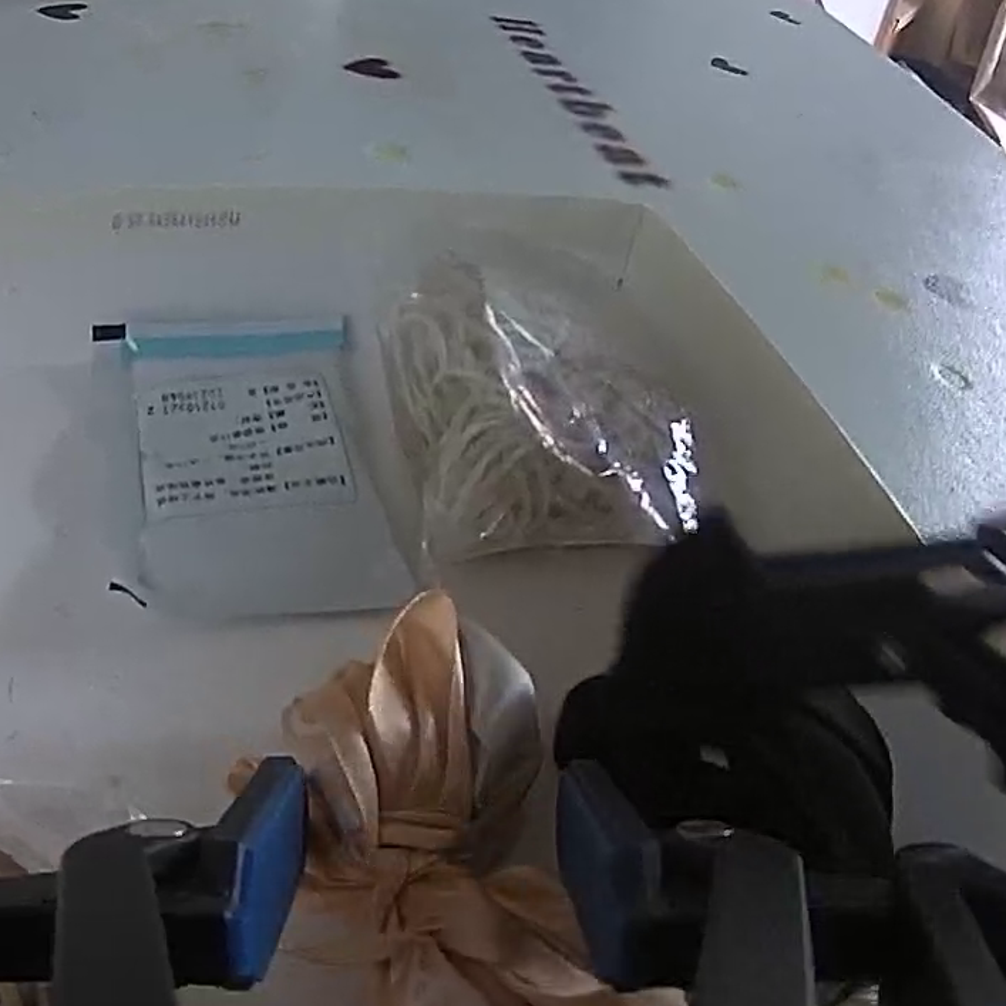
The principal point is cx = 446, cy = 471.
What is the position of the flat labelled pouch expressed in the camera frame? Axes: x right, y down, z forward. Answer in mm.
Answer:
(-45, -16, 250)
